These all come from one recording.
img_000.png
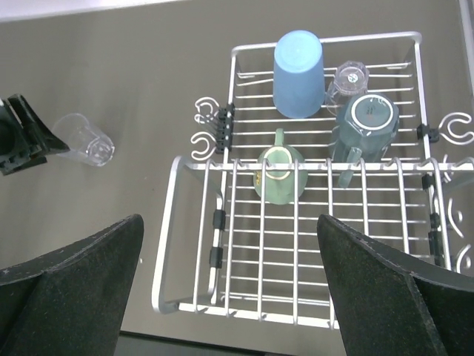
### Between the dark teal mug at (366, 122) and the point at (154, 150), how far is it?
Roughly 39.2 cm in a straight line.

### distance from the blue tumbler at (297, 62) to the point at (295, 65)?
Close to 0.5 cm.

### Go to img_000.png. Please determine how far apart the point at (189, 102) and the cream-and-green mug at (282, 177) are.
Looks like 28.7 cm.

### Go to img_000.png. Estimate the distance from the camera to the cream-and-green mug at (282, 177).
It's 40.5 cm away.

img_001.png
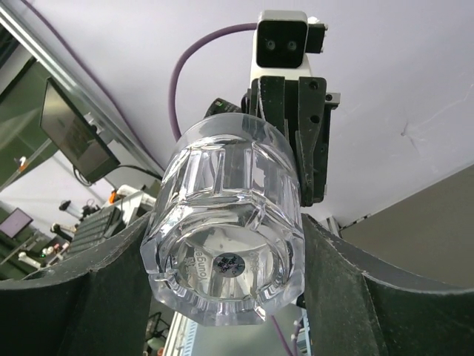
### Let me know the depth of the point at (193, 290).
Looks like 12.1 cm.

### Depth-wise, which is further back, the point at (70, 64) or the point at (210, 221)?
I'd go with the point at (70, 64).

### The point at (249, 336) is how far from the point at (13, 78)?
roughly 372.5 cm

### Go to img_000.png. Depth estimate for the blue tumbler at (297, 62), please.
About 36.7 cm from the camera.

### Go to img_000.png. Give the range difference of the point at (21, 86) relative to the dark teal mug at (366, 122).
That's about 35.4 cm.

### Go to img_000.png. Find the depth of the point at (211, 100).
Looks like 58.0 cm.

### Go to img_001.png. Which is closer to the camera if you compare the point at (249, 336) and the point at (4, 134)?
I'd say the point at (249, 336).

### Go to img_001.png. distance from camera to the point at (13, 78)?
Looks like 309.0 cm.

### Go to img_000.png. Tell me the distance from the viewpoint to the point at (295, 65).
The depth is 36.7 cm.

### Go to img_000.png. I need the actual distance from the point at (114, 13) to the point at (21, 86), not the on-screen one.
Just about 28.9 cm.

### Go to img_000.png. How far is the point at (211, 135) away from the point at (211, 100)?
roughly 12.7 cm

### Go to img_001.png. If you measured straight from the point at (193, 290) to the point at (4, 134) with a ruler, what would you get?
I'd say 402.5 cm.

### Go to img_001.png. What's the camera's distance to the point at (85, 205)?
Roughly 345.5 cm.

